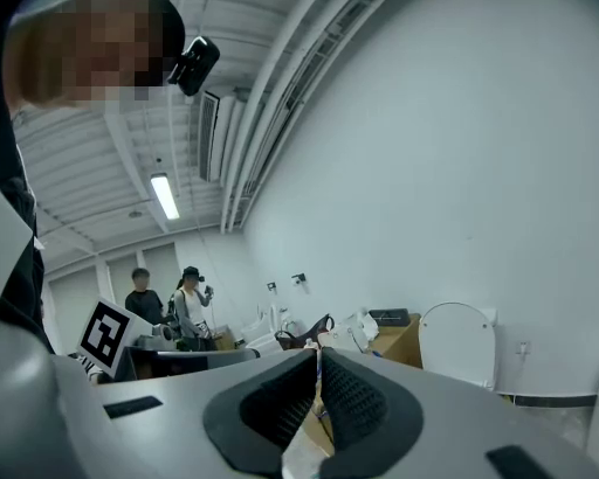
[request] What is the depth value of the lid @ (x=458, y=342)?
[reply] 51.5 centimetres
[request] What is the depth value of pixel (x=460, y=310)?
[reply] 52.8 centimetres
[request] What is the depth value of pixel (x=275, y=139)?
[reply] 196.2 centimetres
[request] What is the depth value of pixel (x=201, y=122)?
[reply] 151.7 centimetres
